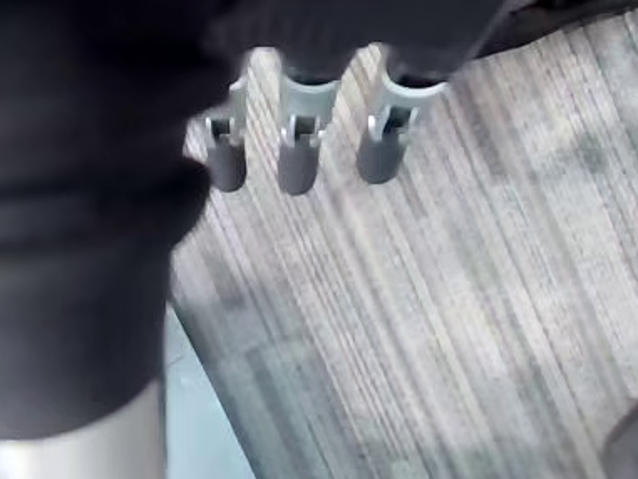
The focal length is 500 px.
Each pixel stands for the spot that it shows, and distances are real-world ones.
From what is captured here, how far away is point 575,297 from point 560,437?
125 mm

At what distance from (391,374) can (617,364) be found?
17.8 cm

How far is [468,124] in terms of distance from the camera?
417 millimetres

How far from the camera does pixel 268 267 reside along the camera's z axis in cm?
50.2

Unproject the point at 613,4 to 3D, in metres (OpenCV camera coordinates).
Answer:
(0.198, -0.160, 0.362)

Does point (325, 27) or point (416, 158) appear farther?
point (416, 158)

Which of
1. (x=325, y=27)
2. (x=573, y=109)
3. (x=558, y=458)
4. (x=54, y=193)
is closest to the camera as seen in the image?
(x=54, y=193)

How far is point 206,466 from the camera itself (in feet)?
1.663

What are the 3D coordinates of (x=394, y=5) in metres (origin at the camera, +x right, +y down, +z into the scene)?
(0.010, -0.032, 0.070)

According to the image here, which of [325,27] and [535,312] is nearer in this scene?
[325,27]

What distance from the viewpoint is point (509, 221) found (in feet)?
1.396

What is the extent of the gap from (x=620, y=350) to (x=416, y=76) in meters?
0.403

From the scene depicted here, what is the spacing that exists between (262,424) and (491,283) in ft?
0.928

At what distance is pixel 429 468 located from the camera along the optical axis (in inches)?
19.70

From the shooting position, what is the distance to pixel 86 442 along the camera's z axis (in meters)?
0.060

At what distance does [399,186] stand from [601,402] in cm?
23.7

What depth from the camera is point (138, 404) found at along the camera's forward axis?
0.063 m

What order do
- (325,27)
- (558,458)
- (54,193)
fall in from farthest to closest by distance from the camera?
(558,458) → (325,27) → (54,193)

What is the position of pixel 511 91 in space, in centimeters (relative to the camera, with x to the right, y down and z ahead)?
(14.6, -11.4, 40.3)

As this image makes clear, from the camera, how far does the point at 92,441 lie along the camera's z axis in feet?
0.196

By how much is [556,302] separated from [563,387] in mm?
74

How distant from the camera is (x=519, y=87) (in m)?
0.400
